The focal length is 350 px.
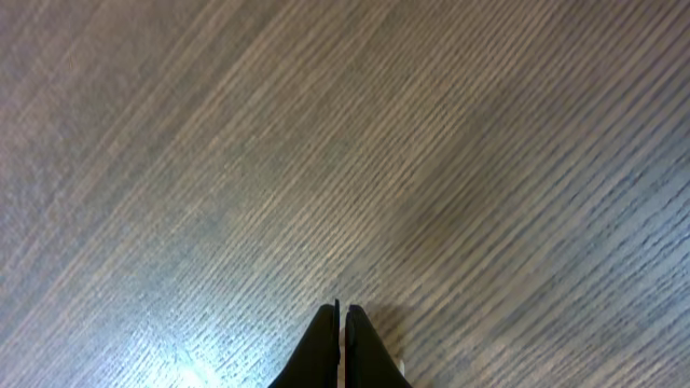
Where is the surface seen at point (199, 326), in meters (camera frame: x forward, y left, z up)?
(0.144, 0.059, -0.055)

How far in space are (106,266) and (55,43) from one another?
10.9 cm

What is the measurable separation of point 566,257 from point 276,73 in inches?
4.96

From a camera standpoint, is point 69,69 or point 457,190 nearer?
point 457,190

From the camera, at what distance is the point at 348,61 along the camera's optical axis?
13.5cm

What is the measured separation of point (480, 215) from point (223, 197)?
10.0 centimetres

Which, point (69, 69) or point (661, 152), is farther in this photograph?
point (69, 69)

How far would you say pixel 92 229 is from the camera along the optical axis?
15.7 centimetres

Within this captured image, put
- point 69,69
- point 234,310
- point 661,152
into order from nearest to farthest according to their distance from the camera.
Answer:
point 661,152, point 234,310, point 69,69

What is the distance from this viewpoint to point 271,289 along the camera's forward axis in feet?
0.454

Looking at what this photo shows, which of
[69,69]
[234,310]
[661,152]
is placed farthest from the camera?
[69,69]

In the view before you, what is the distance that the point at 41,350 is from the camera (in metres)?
0.161

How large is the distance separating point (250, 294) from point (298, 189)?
0.153 ft

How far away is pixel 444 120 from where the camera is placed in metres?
0.127

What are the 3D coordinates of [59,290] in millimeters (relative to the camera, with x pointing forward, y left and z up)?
(160, 130, -45)

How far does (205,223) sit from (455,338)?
10.7cm

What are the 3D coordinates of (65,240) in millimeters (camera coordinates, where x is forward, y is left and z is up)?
(160, 128, -22)

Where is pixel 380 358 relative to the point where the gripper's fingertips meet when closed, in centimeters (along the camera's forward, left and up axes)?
(-3.1, -0.7, 0.4)

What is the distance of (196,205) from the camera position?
0.146 m

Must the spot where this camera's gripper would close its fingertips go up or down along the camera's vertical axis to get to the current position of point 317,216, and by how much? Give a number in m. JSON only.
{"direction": "up", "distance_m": 0.026}

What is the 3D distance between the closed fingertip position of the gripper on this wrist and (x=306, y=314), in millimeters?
44

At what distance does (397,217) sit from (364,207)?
13 millimetres

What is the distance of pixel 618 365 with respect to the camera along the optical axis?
0.113m

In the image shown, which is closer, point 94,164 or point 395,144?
point 395,144

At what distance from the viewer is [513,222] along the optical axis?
0.121 m

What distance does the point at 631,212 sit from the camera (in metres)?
0.114

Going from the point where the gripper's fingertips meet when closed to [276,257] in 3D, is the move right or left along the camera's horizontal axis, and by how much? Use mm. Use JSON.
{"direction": "left", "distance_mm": 26}
